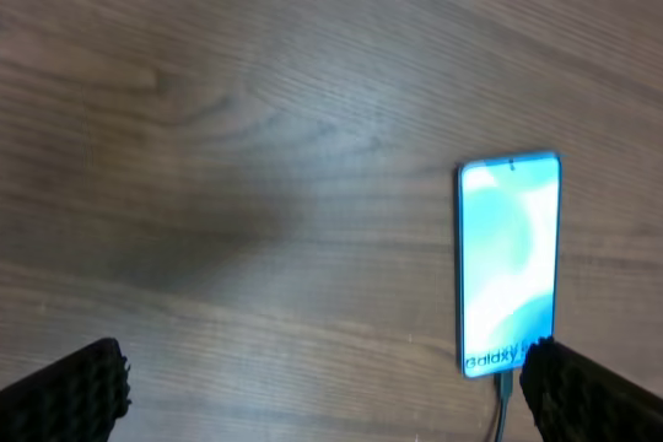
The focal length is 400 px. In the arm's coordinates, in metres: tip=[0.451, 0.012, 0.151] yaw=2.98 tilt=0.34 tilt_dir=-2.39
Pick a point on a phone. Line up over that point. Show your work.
Phone: pixel (508, 186)
Going straight down, the gripper lands at: (262, 230)
Error right in the picture ≈ 0.160 m
Error up in the picture ≈ 0.027 m
Picture right, in the arm's axes = (cos(yaw), sin(yaw)) = (cos(2.98), sin(2.98)) = (-0.987, 0.161)
Picture up, in the arm's axes = (-sin(yaw), cos(yaw)) = (-0.161, -0.987)
Move = error right × picture right + error up × picture up = 0.160 × (-0.987, 0.161) + 0.027 × (-0.161, -0.987) = (-0.162, -0.001) m
Target = tip + move = (0.451, 0.012) + (-0.162, -0.001) = (0.289, 0.011) m
Distance to move = √((-0.162)² + (-0.001)²) = 0.162 m
Lined up already (within 0.02 m)? 0.162 ≥ 0.02, so no
